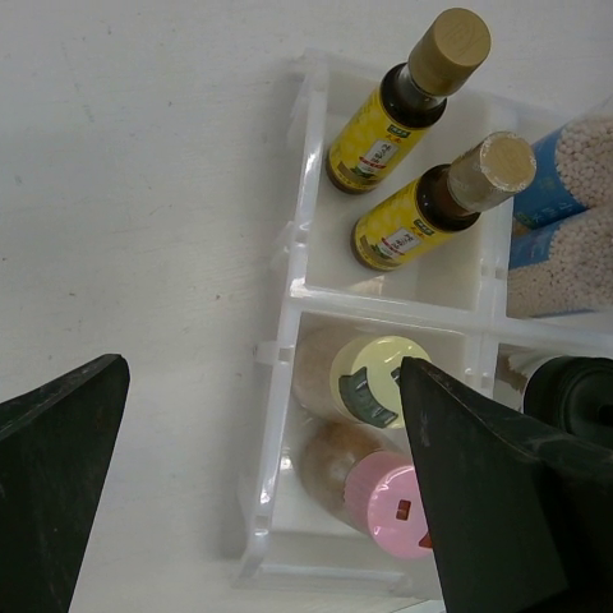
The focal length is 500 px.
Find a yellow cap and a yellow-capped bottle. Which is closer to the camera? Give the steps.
Yellow cap: at (455, 45), depth ≈ 21.6 cm
Yellow-capped bottle: at (409, 101), depth ≈ 25.2 cm
Compare the depths: 21.6 < 25.2
Closer: yellow cap
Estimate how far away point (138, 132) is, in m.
0.341
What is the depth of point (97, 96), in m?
0.338
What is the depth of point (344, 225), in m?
0.358
